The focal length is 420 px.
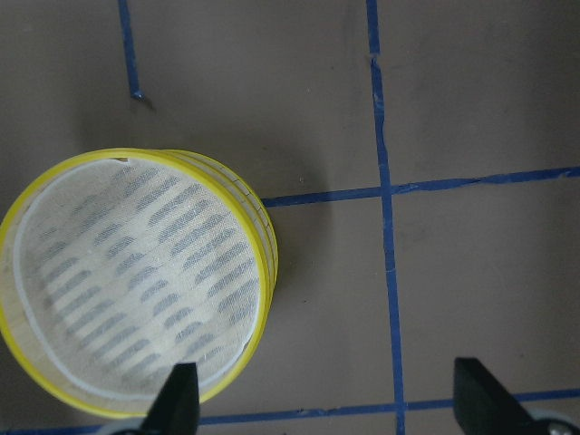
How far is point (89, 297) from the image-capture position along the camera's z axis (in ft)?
1.224

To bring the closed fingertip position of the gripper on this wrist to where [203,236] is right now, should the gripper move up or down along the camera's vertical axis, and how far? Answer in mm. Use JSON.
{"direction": "up", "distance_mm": 43}

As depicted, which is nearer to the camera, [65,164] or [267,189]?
[65,164]

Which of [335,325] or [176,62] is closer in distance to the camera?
[176,62]

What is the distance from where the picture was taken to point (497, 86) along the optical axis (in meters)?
0.417

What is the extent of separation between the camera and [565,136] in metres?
0.420

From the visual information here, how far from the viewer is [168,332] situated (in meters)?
0.377

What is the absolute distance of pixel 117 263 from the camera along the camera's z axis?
1.217 ft

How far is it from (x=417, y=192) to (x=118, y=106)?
321 millimetres

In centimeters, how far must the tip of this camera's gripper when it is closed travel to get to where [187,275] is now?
23.5

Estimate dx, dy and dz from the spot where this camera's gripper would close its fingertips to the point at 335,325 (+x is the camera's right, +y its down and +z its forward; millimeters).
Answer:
(37, 59, 299)

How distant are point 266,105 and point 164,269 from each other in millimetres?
191

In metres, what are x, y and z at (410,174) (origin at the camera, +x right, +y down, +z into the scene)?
(0.123, -0.046, 0.433)

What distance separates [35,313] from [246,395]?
0.236 m

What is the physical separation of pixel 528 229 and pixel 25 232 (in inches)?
18.65

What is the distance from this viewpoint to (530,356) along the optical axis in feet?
1.498

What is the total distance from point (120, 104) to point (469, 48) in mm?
356

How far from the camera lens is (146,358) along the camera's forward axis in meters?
0.377

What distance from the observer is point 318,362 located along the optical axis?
467 millimetres

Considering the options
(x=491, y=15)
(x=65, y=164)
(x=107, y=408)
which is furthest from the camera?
(x=491, y=15)

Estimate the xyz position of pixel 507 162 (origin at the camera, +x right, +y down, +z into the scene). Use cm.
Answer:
(21.9, -5.7, 42.6)

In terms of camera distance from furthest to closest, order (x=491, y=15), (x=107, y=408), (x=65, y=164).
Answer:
(x=491, y=15), (x=107, y=408), (x=65, y=164)

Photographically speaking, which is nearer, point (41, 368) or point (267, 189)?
point (41, 368)

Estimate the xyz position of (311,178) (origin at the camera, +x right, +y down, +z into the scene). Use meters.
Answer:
(0.021, -0.042, 0.437)

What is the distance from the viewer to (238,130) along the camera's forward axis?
1.419 ft

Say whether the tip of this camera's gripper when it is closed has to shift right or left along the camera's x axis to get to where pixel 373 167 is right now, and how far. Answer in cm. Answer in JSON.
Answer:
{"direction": "right", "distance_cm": 7.3}

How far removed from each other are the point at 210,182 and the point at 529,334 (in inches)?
14.90
